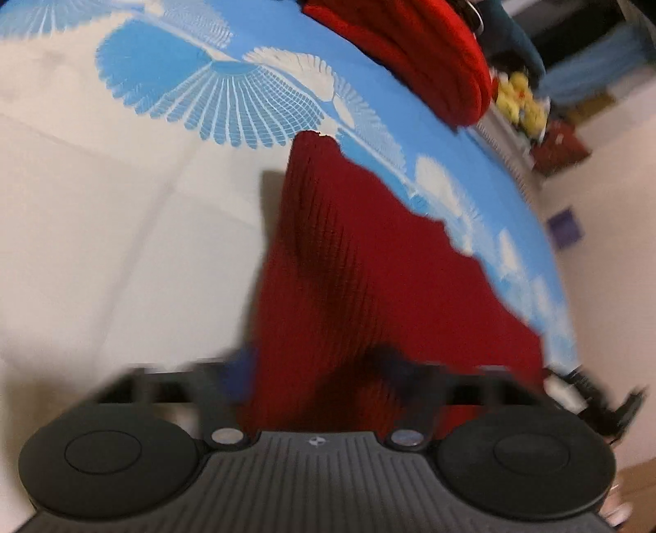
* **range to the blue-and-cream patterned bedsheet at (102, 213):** 151 mm
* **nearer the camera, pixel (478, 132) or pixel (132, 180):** Pixel (132, 180)
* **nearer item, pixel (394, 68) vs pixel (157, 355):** Pixel (157, 355)
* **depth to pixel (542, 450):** 45 mm
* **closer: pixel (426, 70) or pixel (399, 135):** Pixel (399, 135)
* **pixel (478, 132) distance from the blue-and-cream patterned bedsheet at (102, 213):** 1311 mm
